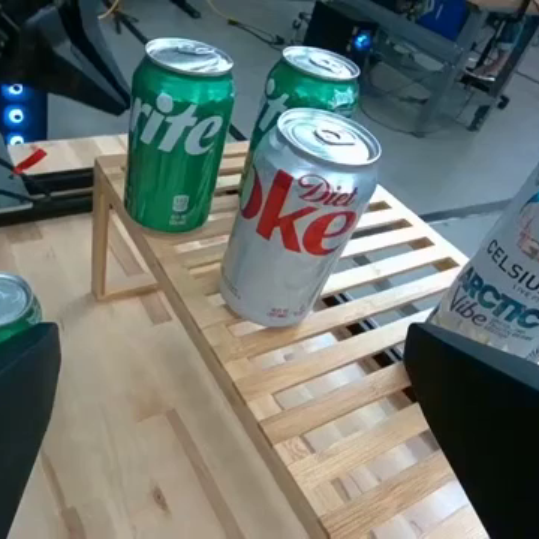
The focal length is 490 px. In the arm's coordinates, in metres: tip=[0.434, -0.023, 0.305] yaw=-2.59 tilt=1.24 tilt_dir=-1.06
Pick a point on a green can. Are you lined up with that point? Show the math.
Green can: pixel (183, 89)
Where the gripper would land if lowered vertically: below the image
Gap right in the image ≈ -0.018 m
Gap up in the image ≈ 0.204 m
Image right, in the arm's axes = (cos(yaw), sin(yaw)) = (cos(-2.59), sin(-2.59)) = (-0.852, -0.524)
Image up, in the arm's axes = (-sin(yaw), cos(yaw)) = (0.524, -0.852)
Move = gap right · image right + gap up · image up = -0.018 · (-0.852, -0.524) + 0.204 · (0.524, -0.852) = (0.122, -0.164) m
Target = tip + move = (0.434, -0.023) + (0.122, -0.164) = (0.556, -0.187) m
Distance to move = √(0.122² + (-0.164)²) = 0.204 m
Lined up (within 0.02 m)? 0.204 ≥ 0.02, so no
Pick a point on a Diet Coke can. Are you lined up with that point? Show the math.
Diet Coke can: pixel (307, 193)
Where the gripper would land if lowered vertically: below the image
Gap right in the image ≈ 0.046 m
Gap up in the image ≈ 0.130 m
Image right, in the arm's axes = (cos(yaw), sin(yaw)) = (cos(-2.59), sin(-2.59)) = (-0.852, -0.524)
Image up, in the arm's axes = (-sin(yaw), cos(yaw)) = (0.524, -0.852)
Move = gap right · image right + gap up · image up = 0.046 · (-0.852, -0.524) + 0.130 · (0.524, -0.852) = (0.029, -0.135) m
Target = tip + move = (0.434, -0.023) + (0.029, -0.135) = (0.463, -0.158) m
Distance to move = √(0.029² + (-0.135)²) = 0.138 m
Lined up (within 0.02 m)? 0.138 ≥ 0.02, so no
